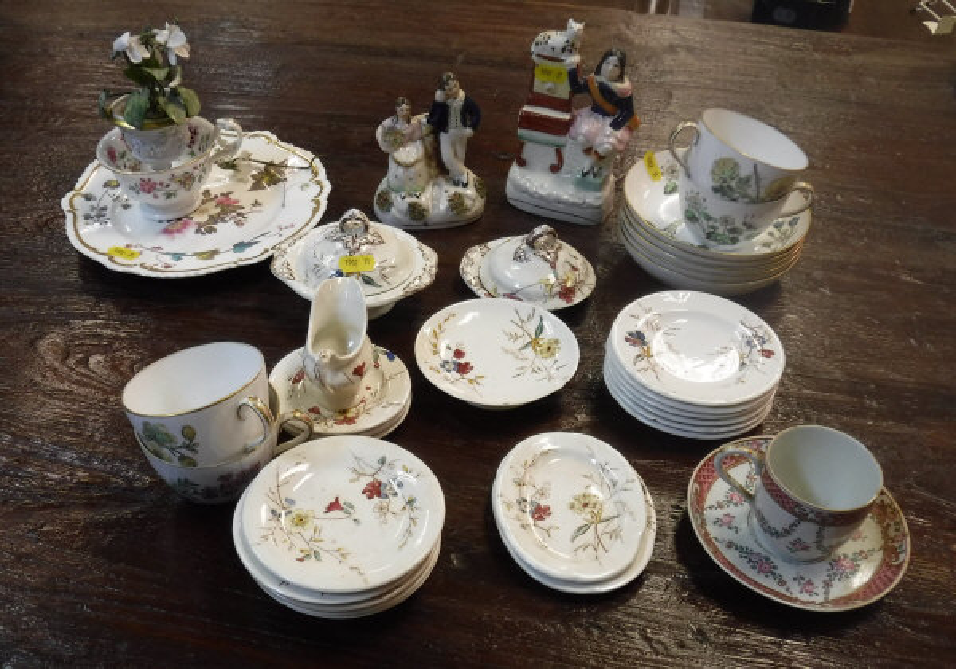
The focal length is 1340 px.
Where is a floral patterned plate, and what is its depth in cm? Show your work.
Pixel: (214, 228)
Edge pixels: (70, 241), (329, 187)
Size in pixels = √((329 − 70)² + (241 − 187)²) = 265 px
Physical size ≈ 21.0 cm
Distance from the camera = focal length × physical size / size in pixels = 1340 × 21.0 / 265 = 106.2 cm
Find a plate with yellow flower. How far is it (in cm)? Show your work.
Pixel: (496, 352)
Edge pixels: (415, 348), (579, 357)
Size in pixels = √((579 − 415)² + (357 − 348)²) = 164 px
Physical size ≈ 11.7 cm
Distance from the camera = focal length × physical size / size in pixels = 1340 × 11.7 / 164 = 95.6 cm
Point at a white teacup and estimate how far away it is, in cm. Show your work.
Pixel: (807, 491)
Edge pixels: (749, 504), (881, 473)
Size in pixels = √((881 − 749)² + (504 − 473)²) = 136 px
Physical size ≈ 8.4 cm
Distance from the camera = focal length × physical size / size in pixels = 1340 × 8.4 / 136 = 82.8 cm
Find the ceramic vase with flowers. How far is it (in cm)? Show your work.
Pixel: (153, 94)
Edge pixels: (150, 27), (153, 168)
Size in pixels = √((153 − 150)² + (168 − 27)²) = 141 px
Physical size ≈ 10.8 cm
Distance from the camera = focal length × physical size / size in pixels = 1340 × 10.8 / 141 = 102.6 cm
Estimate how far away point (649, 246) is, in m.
1.018
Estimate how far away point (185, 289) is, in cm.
102.4
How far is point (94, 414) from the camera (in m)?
0.922
